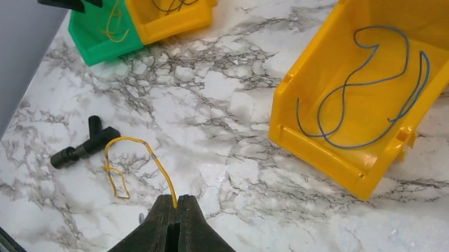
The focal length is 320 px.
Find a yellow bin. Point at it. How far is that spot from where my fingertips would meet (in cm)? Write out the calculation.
Where the fingertips would meet: at (178, 201), depth ≈ 14.9 cm
Yellow bin: at (381, 0), depth ≈ 30.3 cm
Forward = object depth - fingertip depth = 30.3 - 14.9 = 15.4 cm
Right of the fingertips ≈ 18.9 cm
Down from the fingertips ≈ -17.3 cm
Straight-line distance = sqrt(forward^2 + right^2 + down^2) = sqrt(15.4^2 + 18.9^2 + (-17.3)^2) = 29.9 cm
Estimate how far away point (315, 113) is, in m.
0.363
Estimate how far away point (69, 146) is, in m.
0.560
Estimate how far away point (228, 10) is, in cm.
48.1
